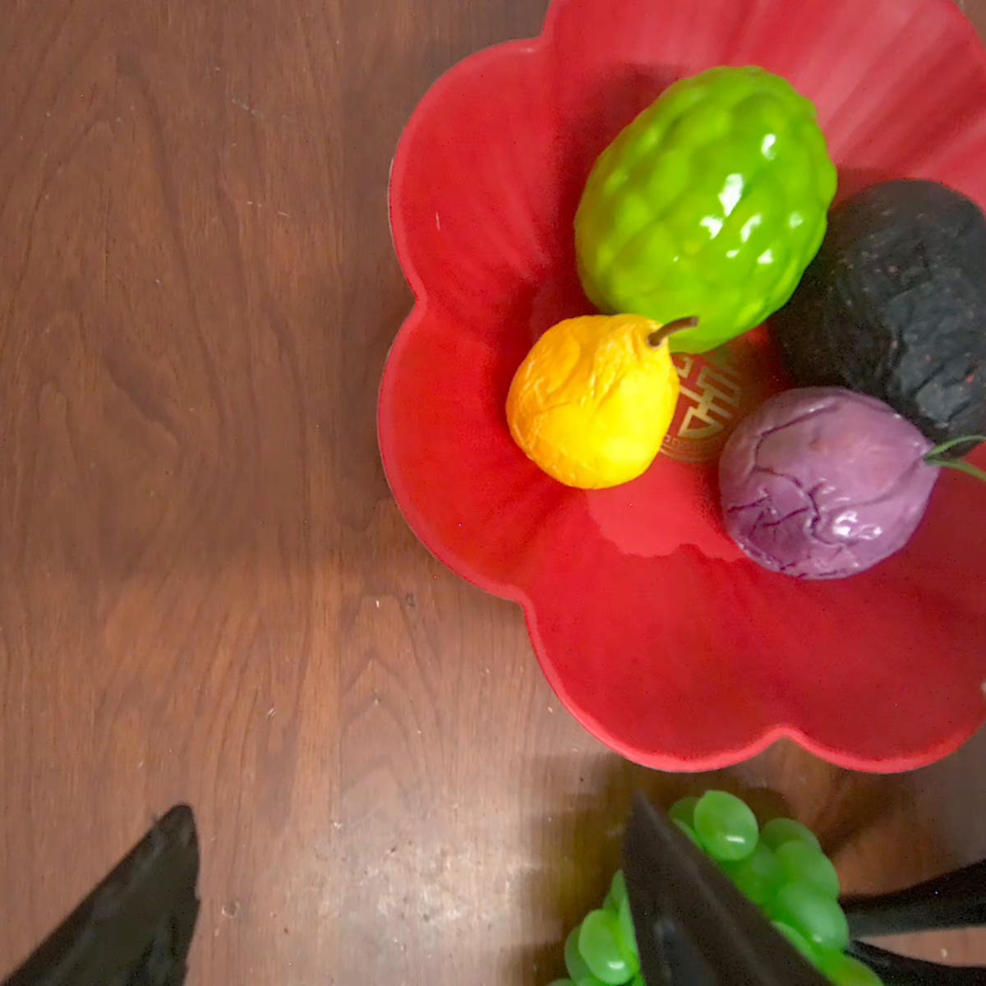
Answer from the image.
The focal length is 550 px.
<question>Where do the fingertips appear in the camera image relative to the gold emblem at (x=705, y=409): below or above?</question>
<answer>Below</answer>
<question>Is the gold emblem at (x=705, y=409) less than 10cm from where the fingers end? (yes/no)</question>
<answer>No</answer>
